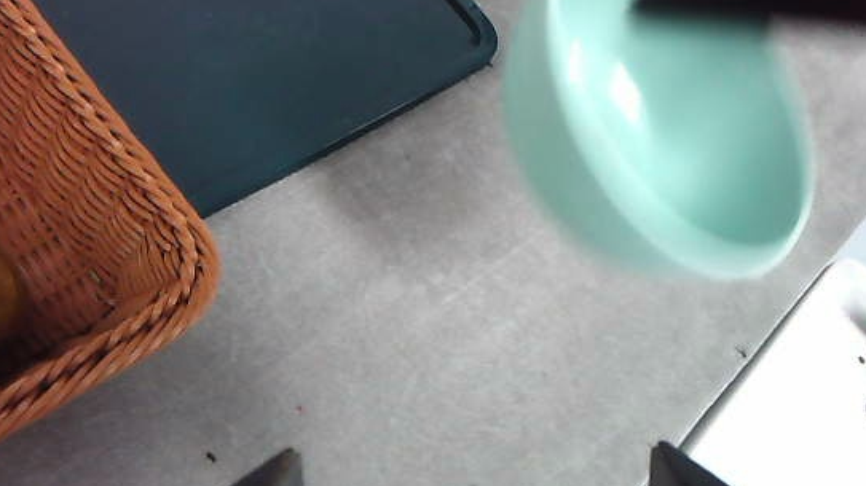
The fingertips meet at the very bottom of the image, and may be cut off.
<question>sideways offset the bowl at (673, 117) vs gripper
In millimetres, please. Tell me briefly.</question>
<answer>84 millimeters right to line up with the bowl.</answer>
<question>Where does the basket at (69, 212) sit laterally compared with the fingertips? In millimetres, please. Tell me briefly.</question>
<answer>Estimate: 176 millimeters left.</answer>
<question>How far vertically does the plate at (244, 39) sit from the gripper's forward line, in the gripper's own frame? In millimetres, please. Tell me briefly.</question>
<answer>Looks like 62 millimeters up.</answer>
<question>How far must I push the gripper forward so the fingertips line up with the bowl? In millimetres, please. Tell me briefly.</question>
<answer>Looks like 220 millimeters.</answer>
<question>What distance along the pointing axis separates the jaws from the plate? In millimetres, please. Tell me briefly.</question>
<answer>Around 323 millimeters forward.</answer>
